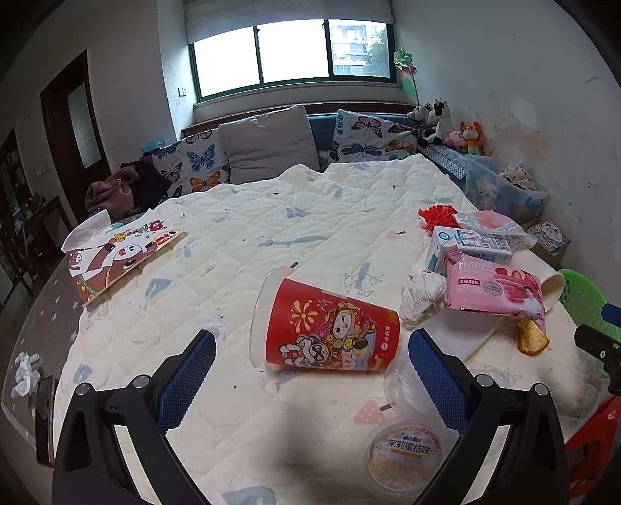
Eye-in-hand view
To slide the red printed cup toward the pink snack wrapper, which way should I push it, right or left, from the camera's view?
=> right
Suppose I mirror this picture across its vertical axis. Would the milk carton at pixel [466, 245] then appear on the left or right?
=> left
Suppose a tracker confused the two and placed the red printed cup at the pink snack wrapper's location. In the image, is its error toward the left or right?
=> right
In top-left-origin pixel coordinates, would checking whether the y of the round lid exceeds the y of the pink snack wrapper return true?
=> yes
